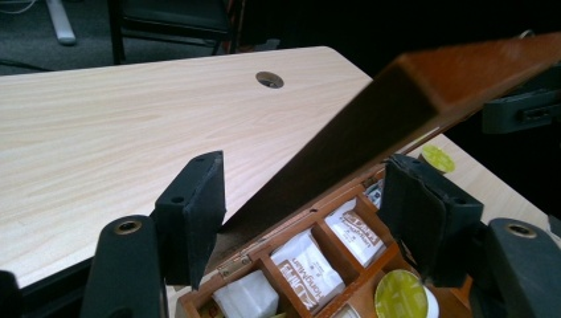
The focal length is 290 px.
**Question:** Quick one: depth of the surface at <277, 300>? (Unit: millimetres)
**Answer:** 205 millimetres

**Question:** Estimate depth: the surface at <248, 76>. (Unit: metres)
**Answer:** 0.479 metres

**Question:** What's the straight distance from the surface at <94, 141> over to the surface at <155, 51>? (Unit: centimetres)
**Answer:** 138.9 centimetres

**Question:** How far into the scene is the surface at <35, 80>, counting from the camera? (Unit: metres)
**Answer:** 0.334 metres

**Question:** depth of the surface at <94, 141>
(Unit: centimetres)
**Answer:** 30.2 centimetres

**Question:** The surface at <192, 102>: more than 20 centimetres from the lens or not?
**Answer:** Yes

